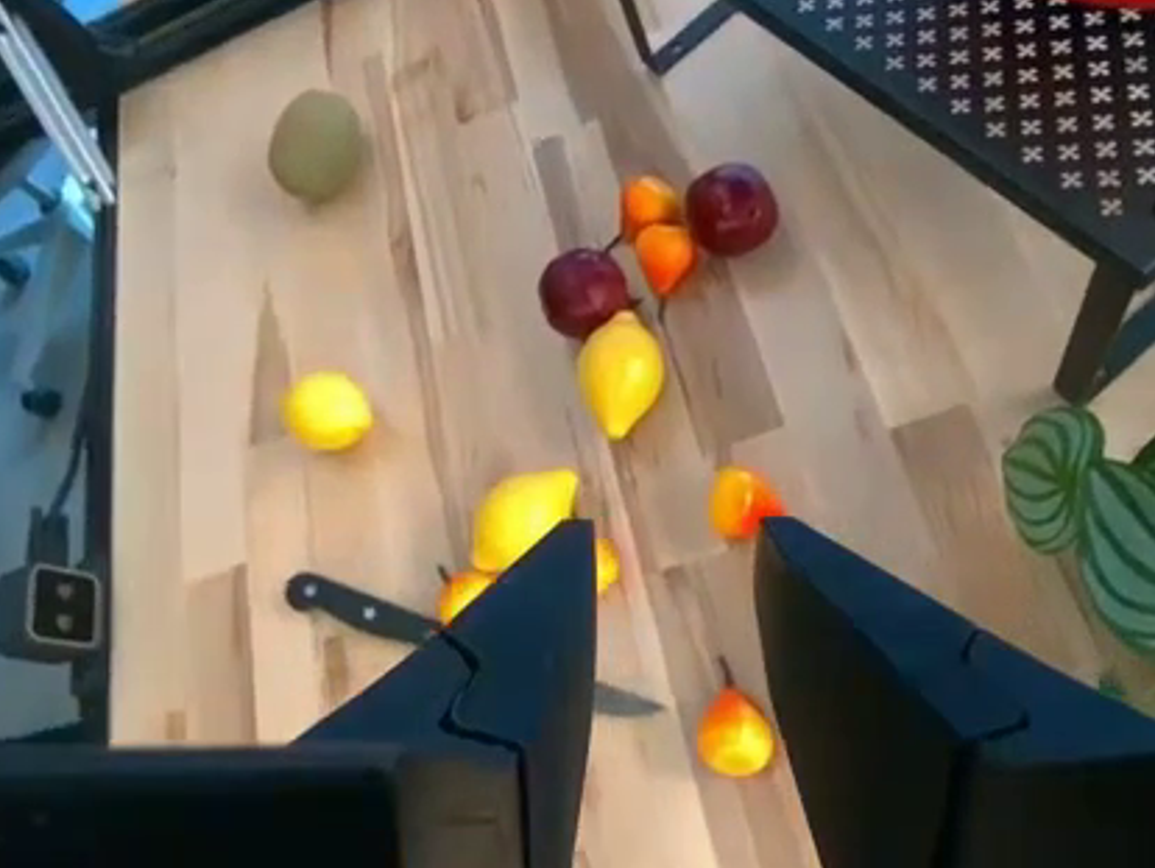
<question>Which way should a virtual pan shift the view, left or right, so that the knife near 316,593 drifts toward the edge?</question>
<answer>Right</answer>
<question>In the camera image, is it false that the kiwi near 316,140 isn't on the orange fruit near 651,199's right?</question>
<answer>No</answer>
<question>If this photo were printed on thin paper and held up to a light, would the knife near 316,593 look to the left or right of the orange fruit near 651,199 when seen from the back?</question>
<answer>Right</answer>
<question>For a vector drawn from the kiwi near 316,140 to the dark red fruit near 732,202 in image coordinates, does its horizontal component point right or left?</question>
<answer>Right</answer>
